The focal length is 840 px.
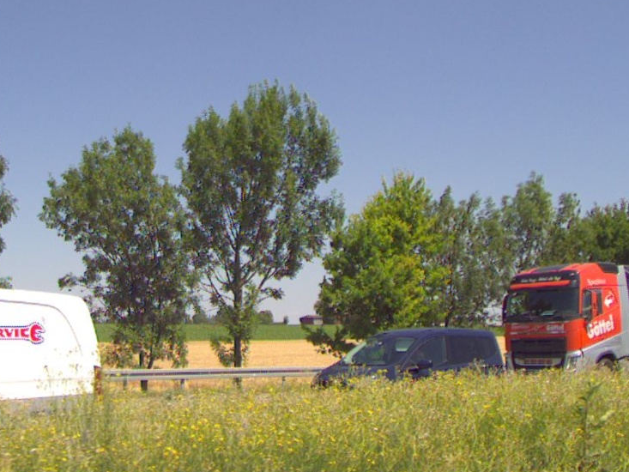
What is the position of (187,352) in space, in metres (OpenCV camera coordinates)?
(-1.18, 1.04, 7.83)

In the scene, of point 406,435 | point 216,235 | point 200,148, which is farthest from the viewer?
point 216,235

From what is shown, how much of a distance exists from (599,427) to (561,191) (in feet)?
128

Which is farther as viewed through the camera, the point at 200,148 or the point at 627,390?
the point at 200,148

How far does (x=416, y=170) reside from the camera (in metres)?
36.6

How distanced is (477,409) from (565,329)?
74.2 feet

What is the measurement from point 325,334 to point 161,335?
91.7 feet

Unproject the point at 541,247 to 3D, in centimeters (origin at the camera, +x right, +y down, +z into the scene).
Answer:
(997, 59, 4137)

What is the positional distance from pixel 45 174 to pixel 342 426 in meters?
28.8

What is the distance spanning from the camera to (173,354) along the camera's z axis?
762 centimetres

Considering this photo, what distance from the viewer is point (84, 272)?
2959 centimetres

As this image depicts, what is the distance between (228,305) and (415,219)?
981cm

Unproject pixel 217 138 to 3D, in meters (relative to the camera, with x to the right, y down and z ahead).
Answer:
(-3.45, -3.30, 30.07)

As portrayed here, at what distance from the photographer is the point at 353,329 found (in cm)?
3518

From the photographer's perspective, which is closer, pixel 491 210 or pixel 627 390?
pixel 627 390

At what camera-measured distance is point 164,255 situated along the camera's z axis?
92.2 ft

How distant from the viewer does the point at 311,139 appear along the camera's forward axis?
3142cm

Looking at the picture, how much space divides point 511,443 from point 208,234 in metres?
26.3

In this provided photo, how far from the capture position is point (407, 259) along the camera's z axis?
116ft

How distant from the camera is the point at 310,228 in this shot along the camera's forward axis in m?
32.8

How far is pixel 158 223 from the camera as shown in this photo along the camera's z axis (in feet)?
86.8

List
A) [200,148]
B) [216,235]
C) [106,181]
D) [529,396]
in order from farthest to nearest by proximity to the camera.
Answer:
[216,235] > [200,148] > [106,181] > [529,396]

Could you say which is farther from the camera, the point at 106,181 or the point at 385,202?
the point at 385,202
